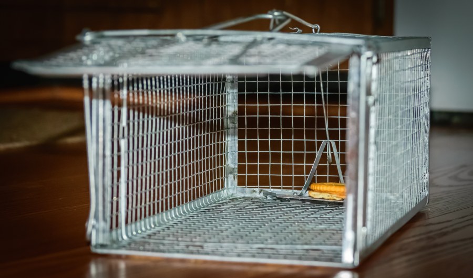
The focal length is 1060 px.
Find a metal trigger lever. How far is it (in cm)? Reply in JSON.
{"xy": [323, 146], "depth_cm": 74.3}
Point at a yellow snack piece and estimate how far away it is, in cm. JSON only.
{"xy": [329, 187], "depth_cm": 74.3}
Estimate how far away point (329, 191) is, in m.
0.742
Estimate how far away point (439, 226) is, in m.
0.694
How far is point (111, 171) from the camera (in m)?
0.631
